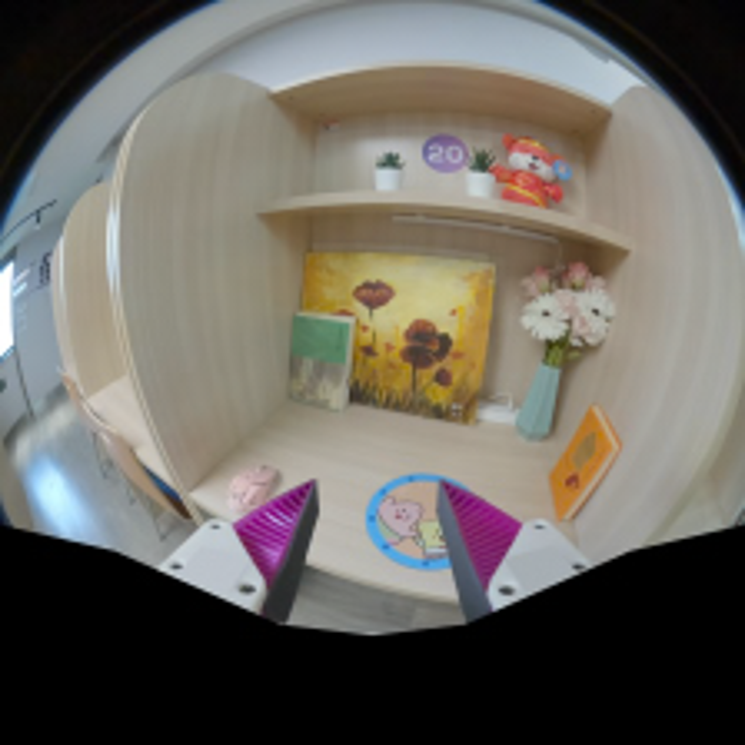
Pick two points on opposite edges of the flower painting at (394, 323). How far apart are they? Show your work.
Actual span ≈ 38.9 cm
Opposite edges: (385, 406), (402, 254)
Span in the image = sqrt((402 - 385)^2 + (406 - 254)^2) = 153 px
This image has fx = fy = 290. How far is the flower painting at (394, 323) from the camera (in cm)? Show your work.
Distance from the camera = focal length * actual span / span in the image = 290 * 38.9 / 153 = 73.7 cm
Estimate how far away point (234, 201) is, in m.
0.443
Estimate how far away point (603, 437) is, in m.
0.358
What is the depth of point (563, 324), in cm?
48.1
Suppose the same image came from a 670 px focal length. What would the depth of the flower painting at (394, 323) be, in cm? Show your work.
Distance from the camera = focal length * actual span / span in the image = 670 * 38.9 / 153 = 170.3 cm
